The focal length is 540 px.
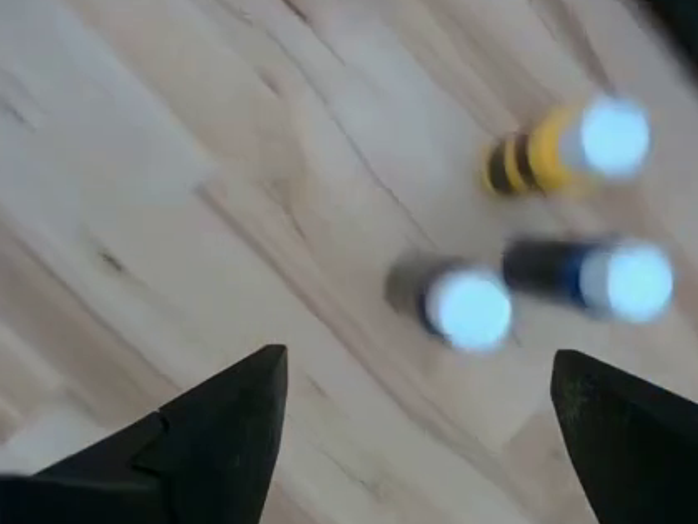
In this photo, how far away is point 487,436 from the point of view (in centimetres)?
29.4

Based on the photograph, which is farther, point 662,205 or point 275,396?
point 662,205

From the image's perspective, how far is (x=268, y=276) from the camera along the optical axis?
28.0cm

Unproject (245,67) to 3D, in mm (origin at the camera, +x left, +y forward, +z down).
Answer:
(52, 274, -97)

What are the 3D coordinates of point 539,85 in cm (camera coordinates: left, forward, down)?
(-10.3, 28.9, -9.5)

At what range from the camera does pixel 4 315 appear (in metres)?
0.269

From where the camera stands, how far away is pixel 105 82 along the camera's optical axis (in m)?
0.269

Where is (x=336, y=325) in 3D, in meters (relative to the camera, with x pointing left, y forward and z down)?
(0.006, 0.284, 0.033)

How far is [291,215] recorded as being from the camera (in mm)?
280

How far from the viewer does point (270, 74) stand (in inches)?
10.85

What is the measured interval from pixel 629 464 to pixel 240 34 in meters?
0.261

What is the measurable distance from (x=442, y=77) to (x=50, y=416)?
264 mm

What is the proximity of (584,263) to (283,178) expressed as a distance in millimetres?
150

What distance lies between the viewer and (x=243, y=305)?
0.279 meters

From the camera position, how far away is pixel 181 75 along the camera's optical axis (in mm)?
272

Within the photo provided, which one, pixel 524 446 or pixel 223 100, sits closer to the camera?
pixel 223 100

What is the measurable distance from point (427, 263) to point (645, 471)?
0.706ft

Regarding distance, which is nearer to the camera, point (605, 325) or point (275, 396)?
point (275, 396)

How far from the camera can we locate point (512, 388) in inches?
11.58

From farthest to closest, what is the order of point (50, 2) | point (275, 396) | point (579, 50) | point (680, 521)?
1. point (579, 50)
2. point (50, 2)
3. point (275, 396)
4. point (680, 521)

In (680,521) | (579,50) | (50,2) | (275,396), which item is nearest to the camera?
(680,521)

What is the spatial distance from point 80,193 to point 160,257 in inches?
1.90

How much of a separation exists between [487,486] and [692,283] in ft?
0.545
